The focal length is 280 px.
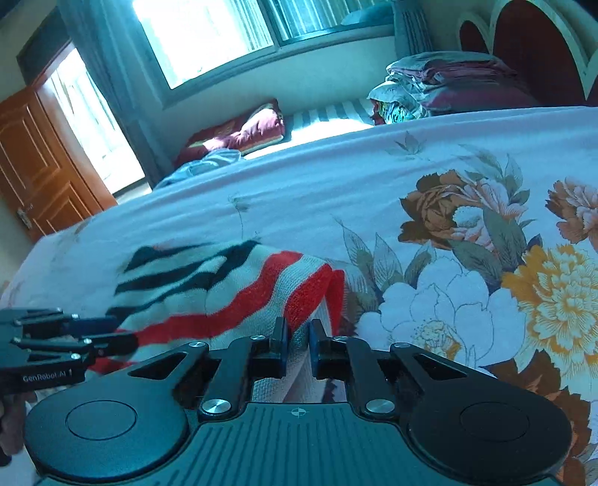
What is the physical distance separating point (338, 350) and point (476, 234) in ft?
0.625

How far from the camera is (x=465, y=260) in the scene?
7.81 inches

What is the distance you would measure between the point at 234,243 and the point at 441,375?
10.69 inches

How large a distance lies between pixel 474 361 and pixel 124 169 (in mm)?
3910

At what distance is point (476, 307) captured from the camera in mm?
168

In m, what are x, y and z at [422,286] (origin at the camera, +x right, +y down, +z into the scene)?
(0.094, 0.021, 0.198)

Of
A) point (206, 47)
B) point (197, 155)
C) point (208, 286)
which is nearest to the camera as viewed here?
point (208, 286)

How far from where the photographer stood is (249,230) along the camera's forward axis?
320 mm

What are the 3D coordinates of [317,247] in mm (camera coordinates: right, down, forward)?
(17, -11, 265)

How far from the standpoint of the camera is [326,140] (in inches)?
16.41

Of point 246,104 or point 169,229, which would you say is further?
point 246,104

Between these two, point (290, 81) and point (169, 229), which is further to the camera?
point (290, 81)

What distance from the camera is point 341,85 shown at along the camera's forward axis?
59.98 inches

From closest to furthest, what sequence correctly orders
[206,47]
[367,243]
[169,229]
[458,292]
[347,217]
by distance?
[458,292]
[367,243]
[347,217]
[169,229]
[206,47]

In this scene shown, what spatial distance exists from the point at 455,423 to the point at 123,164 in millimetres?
4007

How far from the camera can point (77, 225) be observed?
603 mm

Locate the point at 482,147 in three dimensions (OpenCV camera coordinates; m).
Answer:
(0.242, -0.146, 0.289)

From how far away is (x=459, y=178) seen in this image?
0.866 ft

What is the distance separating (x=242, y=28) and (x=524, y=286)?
2062mm

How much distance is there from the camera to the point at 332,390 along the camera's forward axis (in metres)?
0.151

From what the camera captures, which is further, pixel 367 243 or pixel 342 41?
pixel 342 41

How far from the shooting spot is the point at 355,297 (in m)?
0.213

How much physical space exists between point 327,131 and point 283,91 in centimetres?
61.8
